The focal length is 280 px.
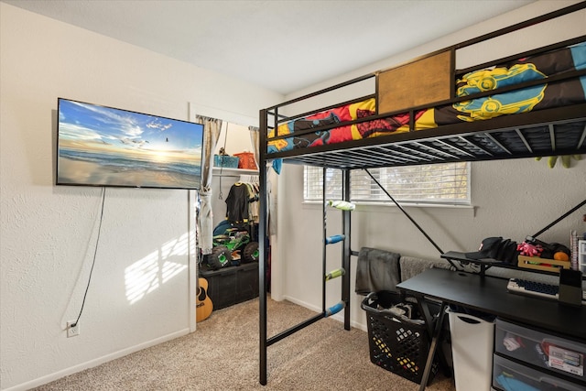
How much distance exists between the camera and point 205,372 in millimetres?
2018

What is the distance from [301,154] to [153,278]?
178 centimetres

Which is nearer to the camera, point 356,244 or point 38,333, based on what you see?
point 38,333

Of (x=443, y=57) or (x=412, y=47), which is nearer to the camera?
(x=443, y=57)

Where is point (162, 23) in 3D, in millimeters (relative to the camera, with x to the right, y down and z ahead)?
(-938, -1237, 1989)

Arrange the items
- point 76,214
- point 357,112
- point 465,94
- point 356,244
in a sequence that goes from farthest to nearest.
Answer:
point 356,244 > point 76,214 > point 357,112 > point 465,94

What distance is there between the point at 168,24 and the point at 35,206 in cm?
158

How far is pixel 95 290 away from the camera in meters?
2.13

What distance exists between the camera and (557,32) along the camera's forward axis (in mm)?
1714

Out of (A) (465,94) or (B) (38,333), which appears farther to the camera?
(B) (38,333)

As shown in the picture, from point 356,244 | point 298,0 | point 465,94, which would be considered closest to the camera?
point 465,94

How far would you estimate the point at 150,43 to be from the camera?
2273 millimetres

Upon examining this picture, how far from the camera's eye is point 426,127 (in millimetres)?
1194

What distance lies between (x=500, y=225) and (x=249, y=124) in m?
2.47

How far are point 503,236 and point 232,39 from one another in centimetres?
248

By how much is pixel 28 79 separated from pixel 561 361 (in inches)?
135

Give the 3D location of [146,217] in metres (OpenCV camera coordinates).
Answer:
(-1.28, 0.19, 2.40)

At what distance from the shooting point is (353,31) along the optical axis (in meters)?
2.07

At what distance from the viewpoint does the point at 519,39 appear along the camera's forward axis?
1.83 metres

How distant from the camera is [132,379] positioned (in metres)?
1.96

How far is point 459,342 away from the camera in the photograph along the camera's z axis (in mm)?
1620

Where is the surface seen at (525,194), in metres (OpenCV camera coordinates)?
(1.54, -0.01, 1.83)

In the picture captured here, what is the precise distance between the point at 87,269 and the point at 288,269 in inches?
79.7
